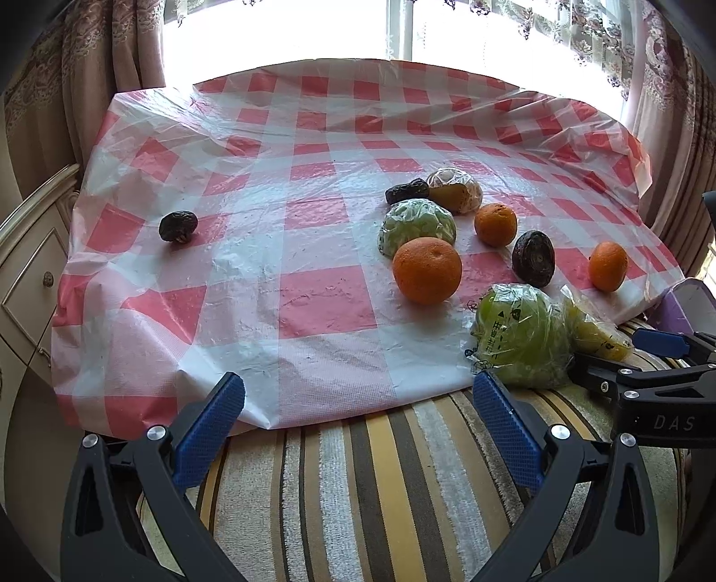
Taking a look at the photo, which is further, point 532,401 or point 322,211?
point 322,211

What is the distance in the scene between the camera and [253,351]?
0.470ft

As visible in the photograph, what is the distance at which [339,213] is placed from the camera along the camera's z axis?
0.24 m

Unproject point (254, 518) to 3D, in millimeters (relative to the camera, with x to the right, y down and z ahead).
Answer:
(-42, 88, 78)

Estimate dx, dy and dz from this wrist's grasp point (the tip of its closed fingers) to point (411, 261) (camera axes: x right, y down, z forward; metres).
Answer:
(0.029, -0.055, 0.019)

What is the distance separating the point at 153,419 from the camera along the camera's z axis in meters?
0.09

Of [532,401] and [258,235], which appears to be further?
[258,235]

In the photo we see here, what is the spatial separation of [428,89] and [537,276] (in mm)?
572

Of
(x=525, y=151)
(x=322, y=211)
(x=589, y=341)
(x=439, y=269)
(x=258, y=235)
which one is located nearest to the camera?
(x=589, y=341)

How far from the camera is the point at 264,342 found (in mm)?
147

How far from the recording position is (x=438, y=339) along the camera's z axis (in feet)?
0.49

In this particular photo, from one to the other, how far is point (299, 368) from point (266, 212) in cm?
17.2

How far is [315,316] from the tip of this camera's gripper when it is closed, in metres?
0.05

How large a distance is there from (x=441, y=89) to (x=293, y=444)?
0.71 m

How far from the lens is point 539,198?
0.29 metres

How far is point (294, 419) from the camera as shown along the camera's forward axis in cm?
11.7

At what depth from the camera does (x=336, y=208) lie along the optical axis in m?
0.25

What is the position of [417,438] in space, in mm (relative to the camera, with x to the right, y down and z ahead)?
(25, 61, 108)

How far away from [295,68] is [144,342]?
0.60 meters

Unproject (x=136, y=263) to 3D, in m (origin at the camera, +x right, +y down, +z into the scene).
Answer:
(-0.209, -0.032, 0.195)

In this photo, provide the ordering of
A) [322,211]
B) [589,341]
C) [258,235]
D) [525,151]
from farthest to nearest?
[525,151], [322,211], [258,235], [589,341]

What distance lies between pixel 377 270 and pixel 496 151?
0.44m

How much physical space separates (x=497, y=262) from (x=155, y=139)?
0.41m

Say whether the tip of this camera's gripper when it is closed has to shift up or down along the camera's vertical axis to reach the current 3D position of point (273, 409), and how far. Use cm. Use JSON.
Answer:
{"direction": "down", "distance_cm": 1.9}

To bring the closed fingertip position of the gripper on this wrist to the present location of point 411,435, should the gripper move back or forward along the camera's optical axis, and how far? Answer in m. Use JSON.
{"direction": "back", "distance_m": 0.021}

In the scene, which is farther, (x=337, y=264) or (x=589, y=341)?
(x=337, y=264)

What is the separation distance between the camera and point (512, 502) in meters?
0.08
